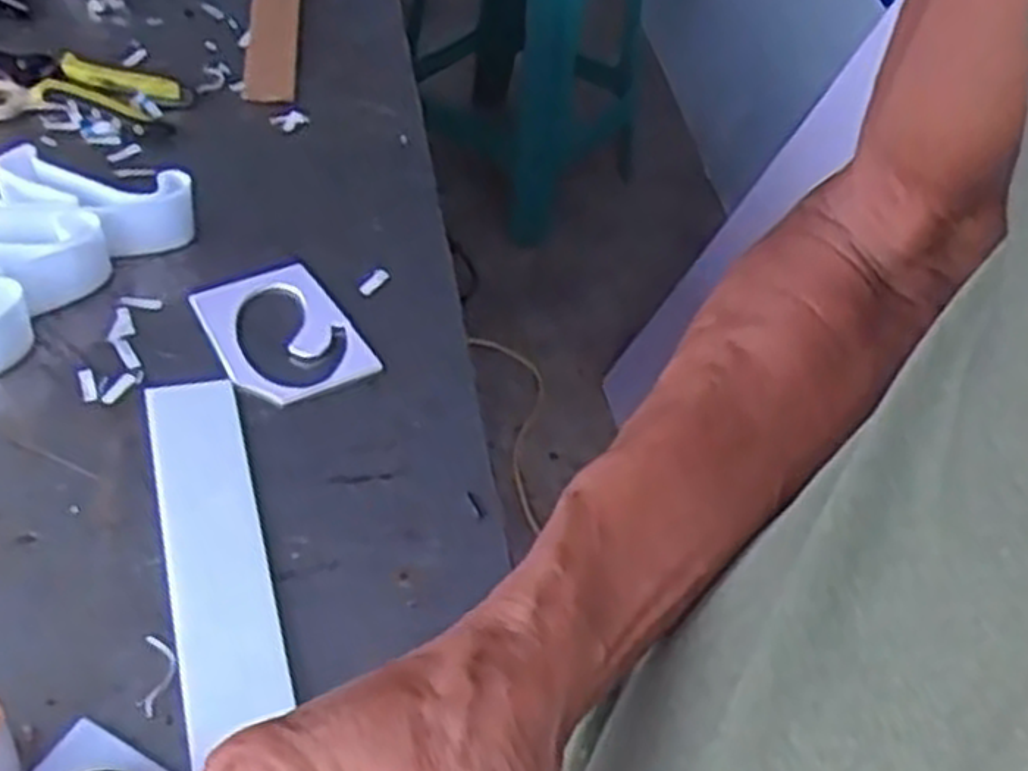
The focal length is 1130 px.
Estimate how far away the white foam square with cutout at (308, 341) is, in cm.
70.3
